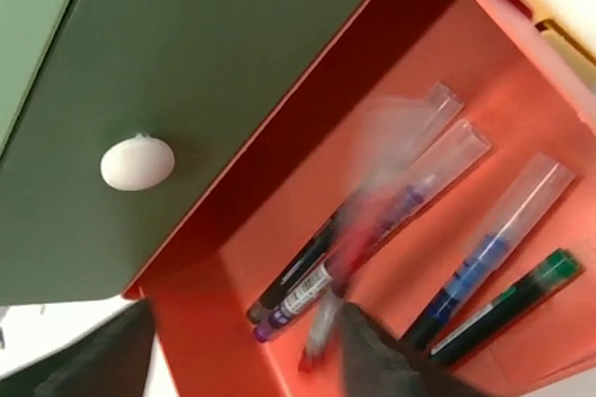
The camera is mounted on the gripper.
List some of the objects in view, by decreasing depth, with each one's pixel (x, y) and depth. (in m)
- black pen: [317, 249], 0.242 m
- purple pen: [401, 130], 0.213 m
- purple pen: [406, 127], 0.212 m
- purple pen: [411, 199], 0.209 m
- blue pen: [543, 180], 0.178 m
- green marker: [561, 267], 0.172 m

